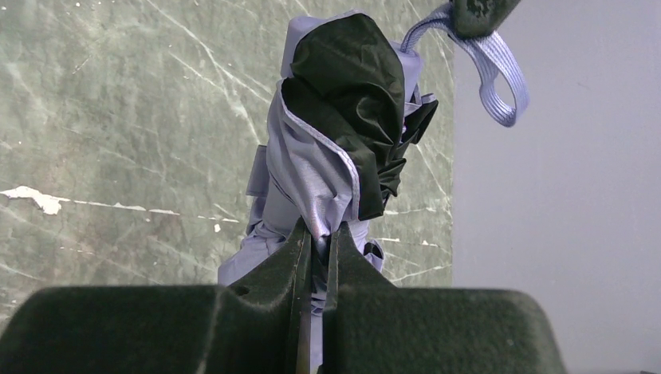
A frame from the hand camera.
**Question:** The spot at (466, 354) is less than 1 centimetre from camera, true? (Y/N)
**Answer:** N

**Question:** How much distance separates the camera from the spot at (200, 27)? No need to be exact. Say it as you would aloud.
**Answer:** thirty-three centimetres

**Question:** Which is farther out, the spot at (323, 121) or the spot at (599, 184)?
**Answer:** the spot at (599, 184)

